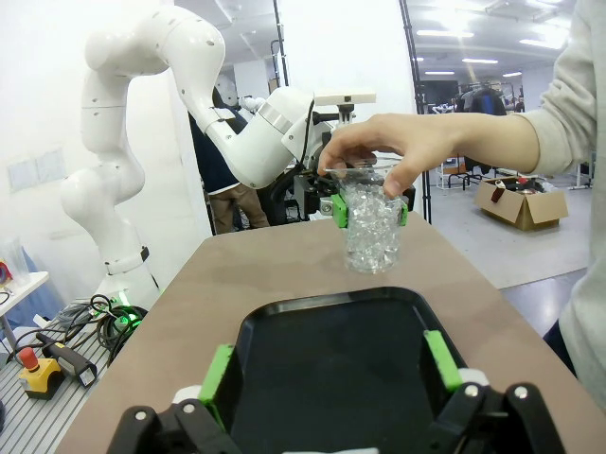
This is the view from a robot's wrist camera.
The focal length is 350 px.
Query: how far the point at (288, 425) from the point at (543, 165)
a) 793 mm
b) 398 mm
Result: b)
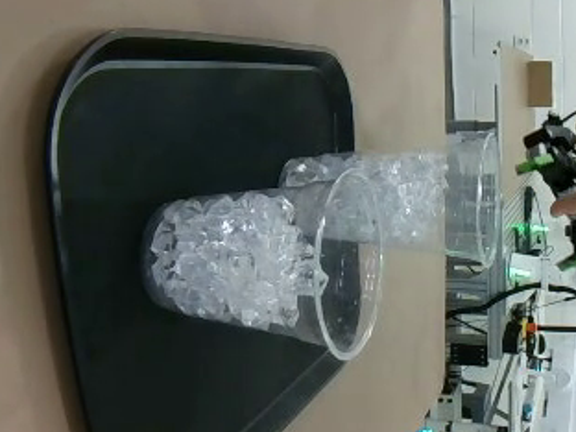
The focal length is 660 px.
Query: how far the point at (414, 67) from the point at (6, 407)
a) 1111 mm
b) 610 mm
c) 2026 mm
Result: b)
